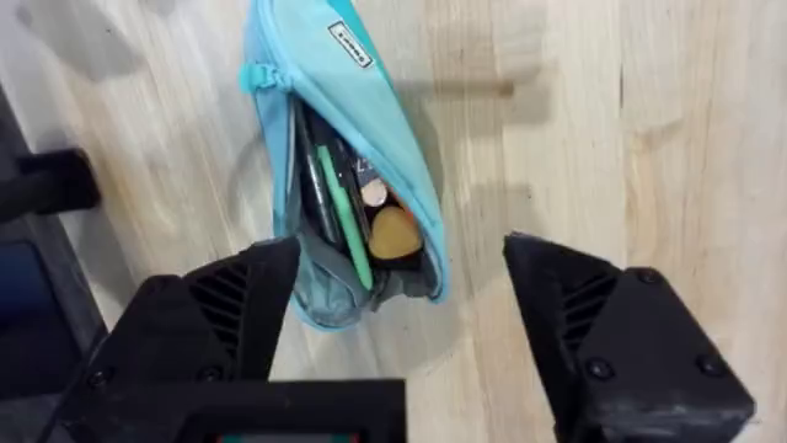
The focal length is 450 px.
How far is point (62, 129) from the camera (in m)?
0.338
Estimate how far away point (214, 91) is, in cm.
33.1
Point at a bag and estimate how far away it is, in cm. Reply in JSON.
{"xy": [312, 57], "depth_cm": 24.9}
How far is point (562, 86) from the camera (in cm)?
33.2
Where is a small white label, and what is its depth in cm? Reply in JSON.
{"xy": [340, 31], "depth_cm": 27.9}
